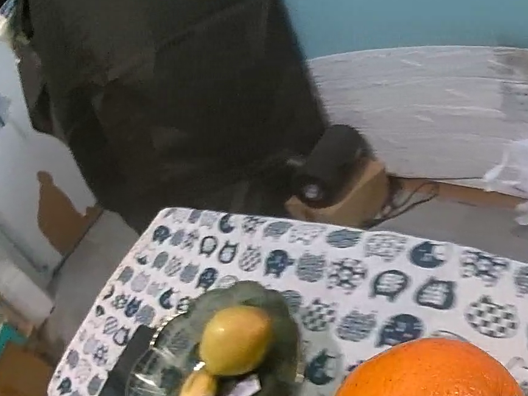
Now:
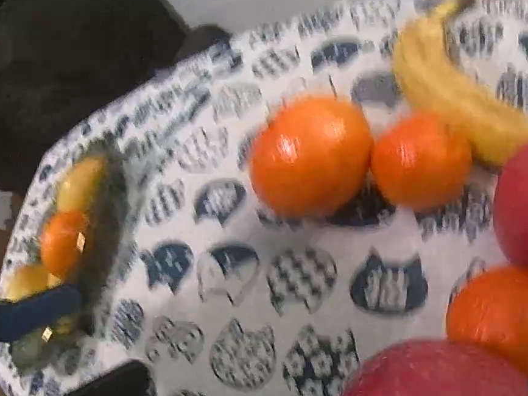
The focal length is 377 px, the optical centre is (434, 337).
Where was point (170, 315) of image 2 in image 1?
out of view
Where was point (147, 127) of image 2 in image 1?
[317, 293]
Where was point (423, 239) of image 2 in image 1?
out of view
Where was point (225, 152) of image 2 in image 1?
out of view
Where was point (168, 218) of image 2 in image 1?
out of view
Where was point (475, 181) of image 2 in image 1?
out of view
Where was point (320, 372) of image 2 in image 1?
out of view
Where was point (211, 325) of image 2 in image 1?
out of view
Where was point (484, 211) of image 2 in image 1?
out of view
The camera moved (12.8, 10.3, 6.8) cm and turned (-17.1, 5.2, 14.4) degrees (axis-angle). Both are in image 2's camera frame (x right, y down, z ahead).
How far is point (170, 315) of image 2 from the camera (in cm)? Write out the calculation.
In image 1: out of view, so can't triangulate
Estimated depth ≈ 18.8 cm
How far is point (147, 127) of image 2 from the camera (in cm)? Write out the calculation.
In image 1: (317, 293)
Lens distortion: too large to triangulate
Estimated depth ≈ 25.5 cm
